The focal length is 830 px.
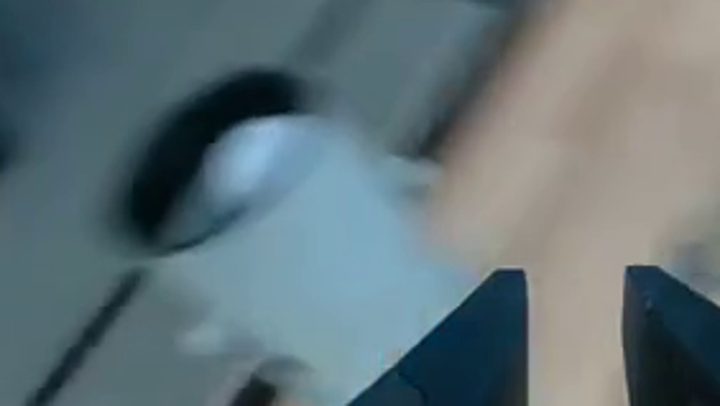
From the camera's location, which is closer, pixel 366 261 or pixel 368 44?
pixel 366 261

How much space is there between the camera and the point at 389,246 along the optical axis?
0.392 m

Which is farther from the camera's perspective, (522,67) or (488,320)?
(522,67)

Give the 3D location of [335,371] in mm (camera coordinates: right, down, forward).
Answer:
(-10, 83, 420)

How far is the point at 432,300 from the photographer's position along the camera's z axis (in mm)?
429

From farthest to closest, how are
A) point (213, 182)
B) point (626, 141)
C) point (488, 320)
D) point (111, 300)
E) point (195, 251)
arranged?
point (111, 300) > point (626, 141) > point (213, 182) > point (195, 251) > point (488, 320)

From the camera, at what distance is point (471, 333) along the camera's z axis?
0.084 meters

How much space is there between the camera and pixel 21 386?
6.948 ft

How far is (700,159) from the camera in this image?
470mm

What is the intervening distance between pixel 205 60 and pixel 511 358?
2.588 m

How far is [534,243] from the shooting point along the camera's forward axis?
0.498m

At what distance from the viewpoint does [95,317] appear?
2.127 m

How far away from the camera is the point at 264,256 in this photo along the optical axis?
351 mm

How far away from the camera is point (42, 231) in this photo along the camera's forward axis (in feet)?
8.130

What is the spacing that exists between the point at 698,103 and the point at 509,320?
0.460 m

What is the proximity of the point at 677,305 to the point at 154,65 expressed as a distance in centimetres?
274.6

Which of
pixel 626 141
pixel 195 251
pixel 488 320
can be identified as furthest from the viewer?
pixel 626 141

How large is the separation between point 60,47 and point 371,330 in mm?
2980

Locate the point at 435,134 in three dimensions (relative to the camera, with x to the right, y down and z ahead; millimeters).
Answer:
(55, -49, 581)

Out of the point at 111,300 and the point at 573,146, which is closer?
the point at 573,146

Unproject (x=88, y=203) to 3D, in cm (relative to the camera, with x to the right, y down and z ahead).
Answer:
(-73.1, -0.4, 244.1)

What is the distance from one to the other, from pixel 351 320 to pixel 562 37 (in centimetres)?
30.8

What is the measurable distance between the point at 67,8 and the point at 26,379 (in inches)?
65.02
